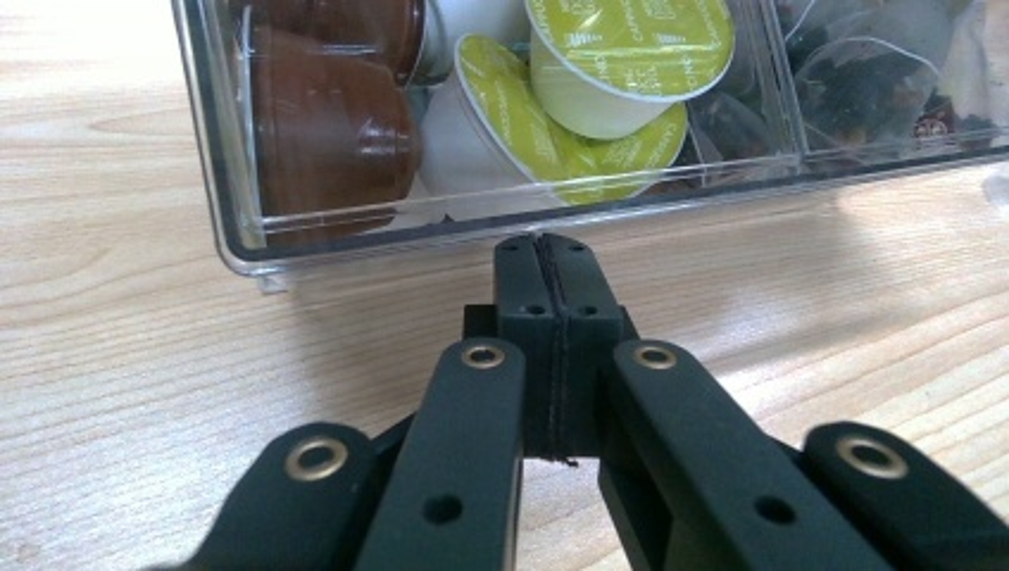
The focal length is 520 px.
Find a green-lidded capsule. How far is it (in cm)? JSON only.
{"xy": [624, 46], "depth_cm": 11.9}
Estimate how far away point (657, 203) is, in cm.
11.7
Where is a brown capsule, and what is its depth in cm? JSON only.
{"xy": [327, 132], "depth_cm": 10.2}
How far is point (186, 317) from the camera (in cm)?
16.0
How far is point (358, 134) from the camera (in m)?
0.11
